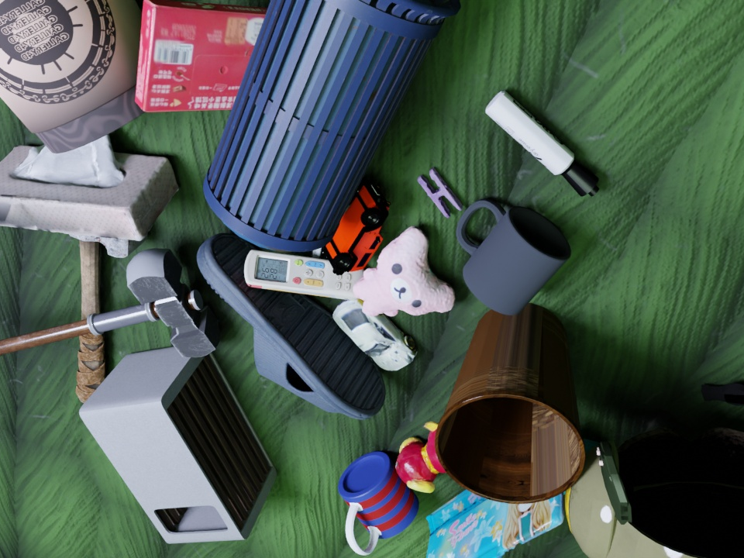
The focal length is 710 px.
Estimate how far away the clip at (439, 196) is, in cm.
69.0
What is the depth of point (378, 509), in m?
0.839
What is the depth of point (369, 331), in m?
0.769
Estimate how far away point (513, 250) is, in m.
0.645
